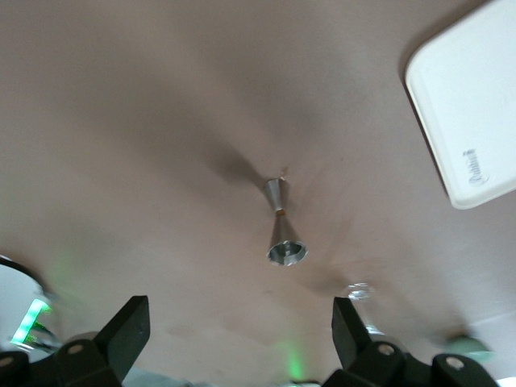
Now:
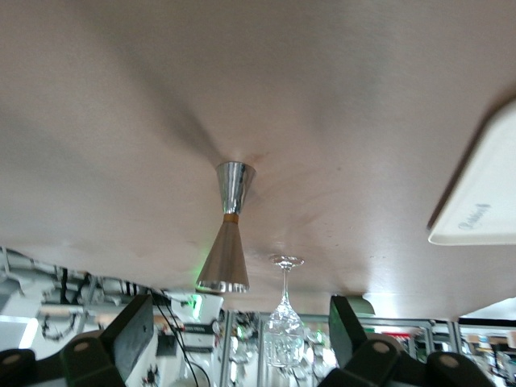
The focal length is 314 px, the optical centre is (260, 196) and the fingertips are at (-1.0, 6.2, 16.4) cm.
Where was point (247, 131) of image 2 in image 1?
[270, 150]
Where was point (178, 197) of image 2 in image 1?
[244, 234]
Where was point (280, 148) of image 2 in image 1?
[295, 156]
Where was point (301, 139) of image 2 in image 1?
[304, 143]
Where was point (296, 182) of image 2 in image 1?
[319, 184]
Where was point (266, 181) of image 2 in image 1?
[299, 190]
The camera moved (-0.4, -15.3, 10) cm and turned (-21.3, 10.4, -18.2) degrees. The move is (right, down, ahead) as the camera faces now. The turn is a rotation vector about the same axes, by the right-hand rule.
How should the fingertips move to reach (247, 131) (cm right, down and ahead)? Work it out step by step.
Match in image 1: (270, 150)
Lens distortion: small
Corrected for the turn = (270, 150) rotated by (21.3, -10.4, 18.2) degrees = (247, 15)
Disparity in y = 15 - 131 = -116 px
Pixels from centre = 15 - 196 = -181 px
Depth = (focal length · move down - pixels from centre · move ahead) / disparity = (314 · (-15.3) - (-181) · 10) / (-116) = (-4804.2 - (-1810)) / (-116) = -2994.2 / (-116) = 25.8 cm
Right of the camera = (x - centre x) · depth / focal length = (247 - 260) · 25.8 / 314 = -1.1 cm
Down from the camera = (y - centre y) · depth / focal length = (131 - 196) · 25.8 / 314 = -5.3 cm
From the fingertips = (right, down, depth) - fingertips = (-1.1, -5.3, 25.8) - (-1.0, 6.2, 16.4) = (-0.1, -11.5, 9.4) cm
Between the fingers? no
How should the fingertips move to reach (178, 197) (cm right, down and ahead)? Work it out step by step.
Match in image 1: (244, 234)
Lens distortion: small
Corrected for the turn = (244, 234) rotated by (21.3, -10.4, 18.2) degrees = (192, 99)
Disparity in y = 99 - 197 = -98 px
Pixels from centre = 99 - 196 = -97 px
Depth = (focal length · move down - pixels from centre · move ahead) / disparity = (314 · (-15.3) - (-97) · 10) / (-98) = (-4804.2 - (-970)) / (-98) = -3834.2 / (-98) = 39.1 cm
Right of the camera = (x - centre x) · depth / focal length = (178 - 260) · 39.1 / 314 = -10.2 cm
Down from the camera = (y - centre y) · depth / focal length = (197 - 196) · 39.1 / 314 = 0.1 cm
From the fingertips = (right, down, depth) - fingertips = (-10.2, 0.1, 39.1) - (-1.0, 6.2, 16.4) = (-9.2, -6.1, 22.7) cm
Between the fingers? no
